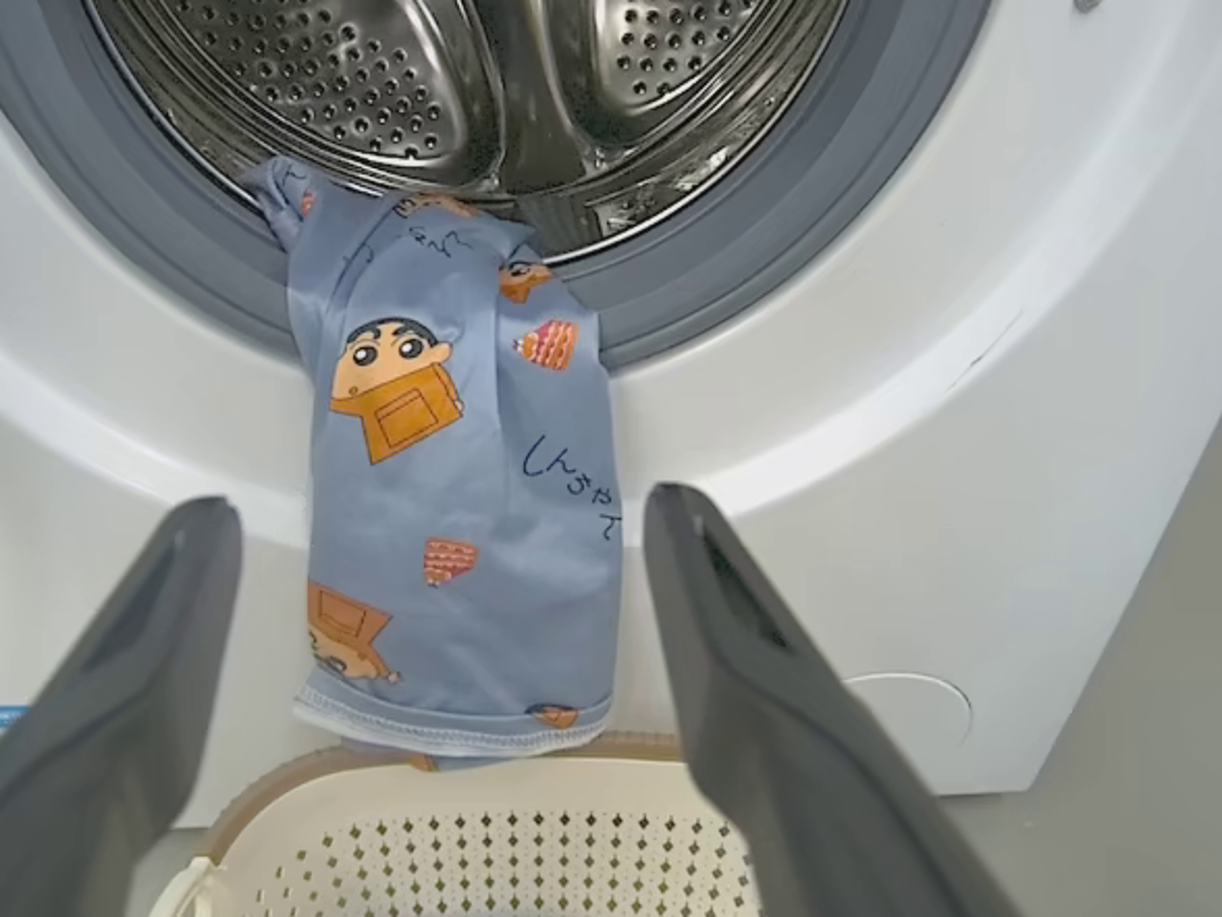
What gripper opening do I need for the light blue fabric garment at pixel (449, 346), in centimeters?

11.2cm

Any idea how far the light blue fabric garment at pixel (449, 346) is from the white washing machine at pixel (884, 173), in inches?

6.3in

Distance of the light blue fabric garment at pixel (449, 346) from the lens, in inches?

14.3in

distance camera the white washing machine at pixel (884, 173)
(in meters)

0.349m

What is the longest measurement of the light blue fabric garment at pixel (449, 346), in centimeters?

22.3cm

